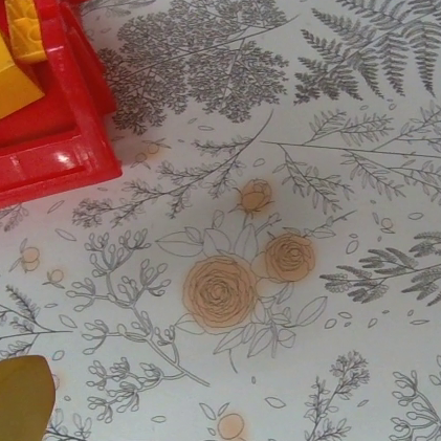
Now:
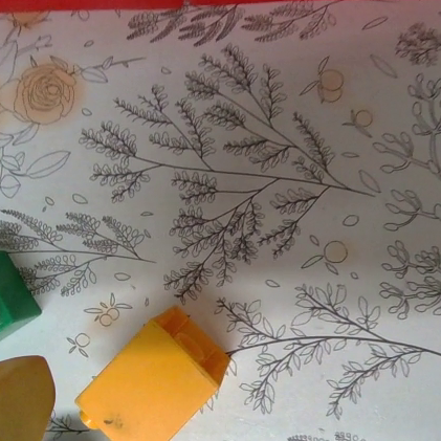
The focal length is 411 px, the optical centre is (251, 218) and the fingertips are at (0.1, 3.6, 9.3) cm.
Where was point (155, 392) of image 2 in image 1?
out of view
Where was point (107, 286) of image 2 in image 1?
out of view
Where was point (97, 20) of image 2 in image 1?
out of view
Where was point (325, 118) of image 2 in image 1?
[29, 283]
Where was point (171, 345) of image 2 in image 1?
out of view
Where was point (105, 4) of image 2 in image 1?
out of view
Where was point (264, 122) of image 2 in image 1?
out of view
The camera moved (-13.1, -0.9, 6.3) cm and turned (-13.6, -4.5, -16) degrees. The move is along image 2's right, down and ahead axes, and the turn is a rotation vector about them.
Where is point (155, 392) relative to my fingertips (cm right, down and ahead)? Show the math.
In image 1: out of view, so can't triangulate
Depth ≈ 13.3 cm
Right of the camera = (x − centre x) × depth / focal length = (155 − 251) × 13.3 / 411 = -3.1 cm
Down from the camera = (y − centre y) × depth / focal length = (392 − 218) × 13.3 / 411 = 5.6 cm
Offset = (right, down, depth) − fingertips = (-3.1, 5.6, 13.3) − (0.1, 3.6, 9.3) = (-3.2, 2.0, 4.0) cm
Between the fingers? no
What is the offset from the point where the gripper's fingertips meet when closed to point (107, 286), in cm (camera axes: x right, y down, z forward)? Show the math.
In image 1: out of view, so can't triangulate
Depth ≈ 16.7 cm
Right of the camera = (x − centre x) × depth / focal length = (107 − 251) × 16.7 / 411 = -5.9 cm
Down from the camera = (y − centre y) × depth / focal length = (286 − 218) × 16.7 / 411 = 2.8 cm
Offset = (right, down, depth) − fingertips = (-5.9, 2.8, 16.7) − (0.1, 3.6, 9.3) = (-6.0, -0.8, 7.4) cm
Between the fingers? no
